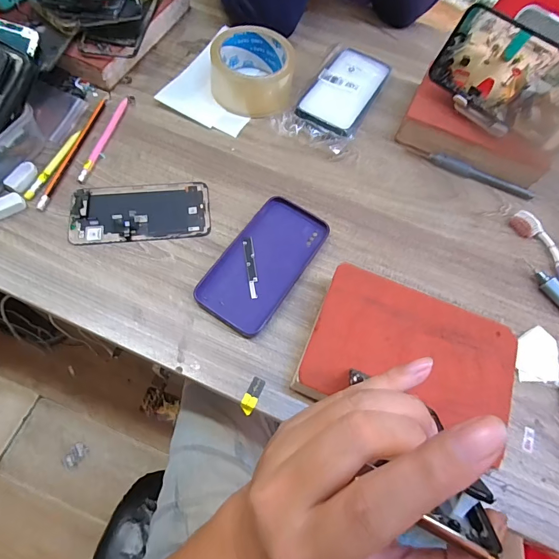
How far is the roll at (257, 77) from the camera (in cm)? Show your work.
Opposite edges: (252, 25), (252, 118)
True size across the view ≈ 11.2 cm
Size in pixels = 118 − 25 = 93 px
Focal length ≈ 380 px
Depth = focal length × true size / size in pixels = 380 × 11.2 / 93 = 45.8 cm
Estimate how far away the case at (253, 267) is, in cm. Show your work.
Opposite edges: (300, 207), (220, 320)
True size across the view ≈ 13.6 cm
Size in pixels = √((300 − 220)² + (320 − 207)²) = 138 px
Depth = focal length × true size / size in pixels = 380 × 13.6 / 138 = 37.4 cm
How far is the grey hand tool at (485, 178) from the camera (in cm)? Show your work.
Opposite edges: (428, 155), (533, 198)
True size across the view ≈ 12.9 cm
Size in pixels = √((533 − 428)² + (198 − 155)²) = 113 px
Depth = focal length × true size / size in pixels = 380 × 12.9 / 113 = 43.4 cm
